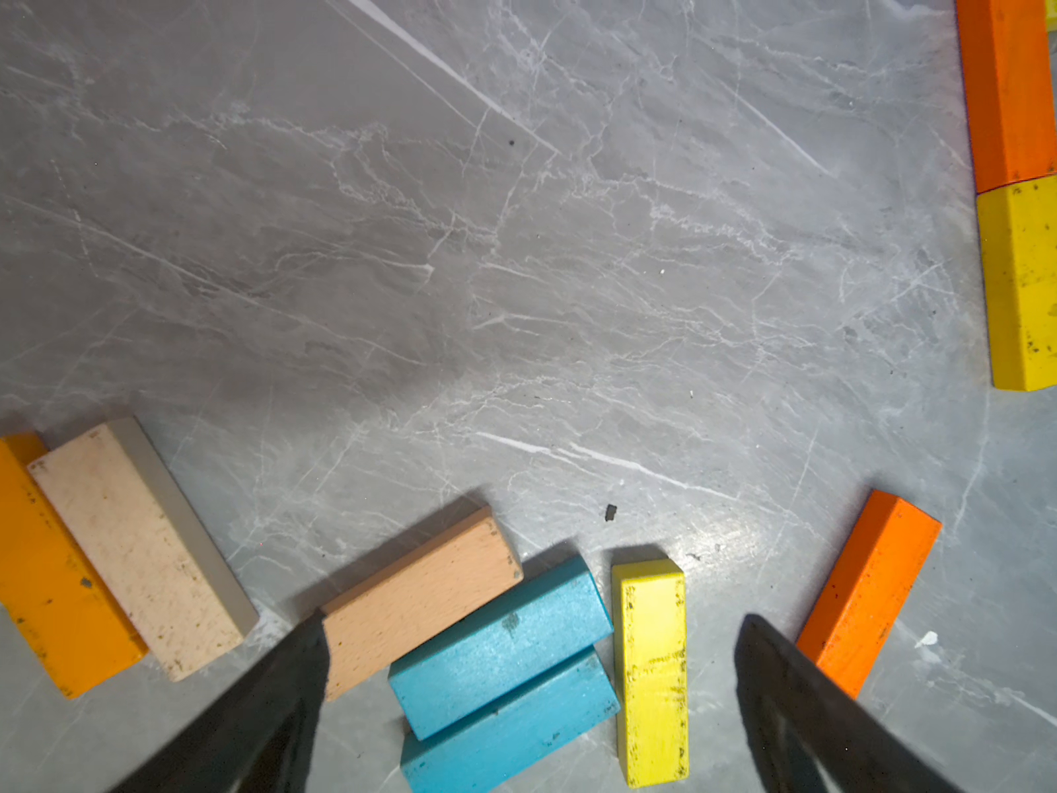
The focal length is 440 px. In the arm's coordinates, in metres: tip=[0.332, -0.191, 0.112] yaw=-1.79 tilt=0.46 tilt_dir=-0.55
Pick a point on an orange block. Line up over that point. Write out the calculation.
Orange block: at (32, 562)
Where the gripper would land: (501, 506)
Offset right in the picture ≈ -0.164 m
Offset up in the picture ≈ -0.007 m
Picture right, in the arm's axes = (cos(yaw), sin(yaw)) = (cos(-1.79), sin(-1.79)) = (-0.217, -0.976)
Picture up, in the arm's axes = (-sin(yaw), cos(yaw)) = (0.976, -0.217)
Move = offset right × picture right + offset up × picture up = -0.164 × (-0.217, -0.976) + (-0.007) × (0.976, -0.217) = (0.029, 0.162) m
Target = tip + move = (0.332, -0.191) + (0.029, 0.162) = (0.361, -0.029) m
Distance to move = √(0.029² + 0.162²) = 0.165 m
Lined up already (within 0.02 m)? 0.165 ≥ 0.02, so no
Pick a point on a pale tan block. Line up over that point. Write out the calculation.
Pale tan block: at (142, 546)
Where the gripper would land: (501, 506)
Offset right in the picture ≈ -0.129 m
Offset up in the picture ≈ -0.004 m
Picture right, in the arm's axes = (cos(yaw), sin(yaw)) = (cos(-1.79), sin(-1.79)) = (-0.217, -0.976)
Picture up, in the arm's axes = (-sin(yaw), cos(yaw)) = (0.976, -0.217)
Move = offset right × picture right + offset up × picture up = -0.129 × (-0.217, -0.976) + (-0.004) × (0.976, -0.217) = (0.024, 0.127) m
Target = tip + move = (0.332, -0.191) + (0.024, 0.127) = (0.356, -0.064) m
Distance to move = √(0.024² + 0.127²) = 0.129 m
Lined up already (within 0.02 m)? 0.129 ≥ 0.02, so no
